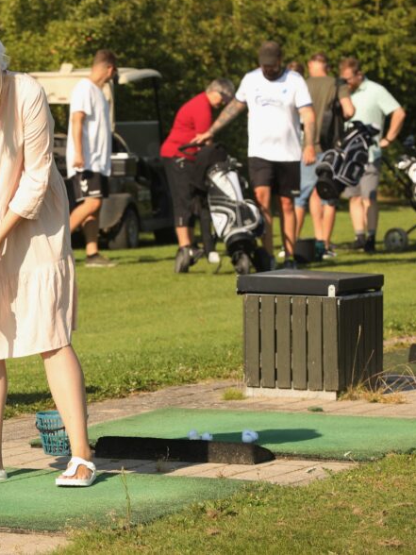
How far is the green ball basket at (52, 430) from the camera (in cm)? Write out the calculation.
Opposite edges: (46, 410), (59, 456)
Real size ~ 23.0 cm
Size in the image = sqrt((59 - 46)**2 + (456 - 410)**2) = 48 px
Focal length ~ 1560 px
Distance = focal length * real size / size in the image = 1560 * 23.0 / 48 = 747.5 cm
